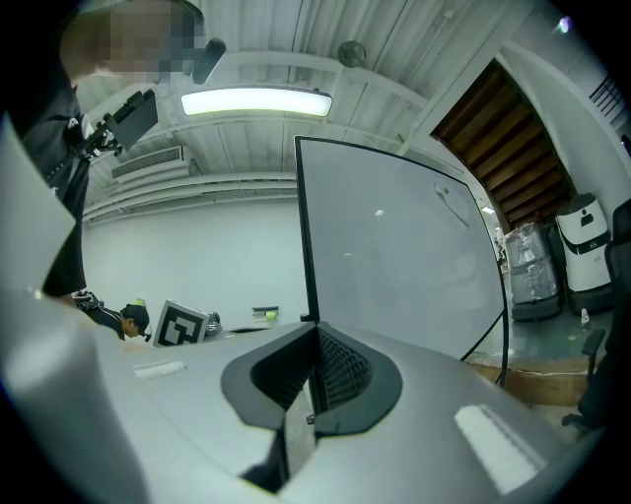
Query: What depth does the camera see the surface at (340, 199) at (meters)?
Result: 0.404 meters.
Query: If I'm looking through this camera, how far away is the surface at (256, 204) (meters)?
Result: 1.989 meters.
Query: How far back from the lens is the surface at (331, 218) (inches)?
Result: 14.9 inches.
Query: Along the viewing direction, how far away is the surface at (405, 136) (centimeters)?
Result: 140.4 centimeters.
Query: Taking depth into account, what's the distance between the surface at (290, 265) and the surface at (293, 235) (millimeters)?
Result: 401 millimeters.
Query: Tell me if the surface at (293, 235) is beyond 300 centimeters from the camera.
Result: No.
